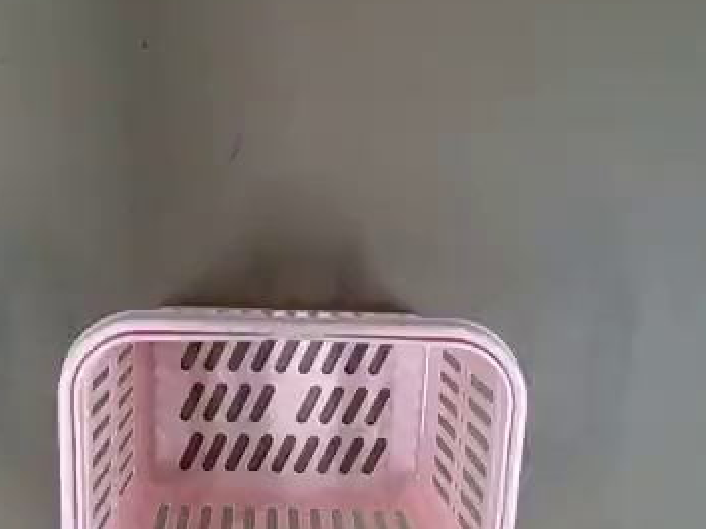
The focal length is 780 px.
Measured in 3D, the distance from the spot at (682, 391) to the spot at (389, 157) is 30cm.
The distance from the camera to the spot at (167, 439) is 60cm.
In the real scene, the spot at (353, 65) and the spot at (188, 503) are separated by 36cm, point to point.
